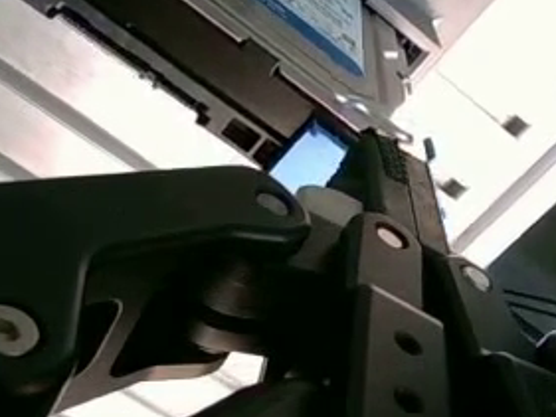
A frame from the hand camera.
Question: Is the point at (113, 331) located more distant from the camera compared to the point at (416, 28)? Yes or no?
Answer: No

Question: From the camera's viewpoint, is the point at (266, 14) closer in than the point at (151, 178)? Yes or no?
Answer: No

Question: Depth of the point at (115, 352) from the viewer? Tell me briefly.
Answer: From the lens, the point at (115, 352) is about 105 millimeters away.

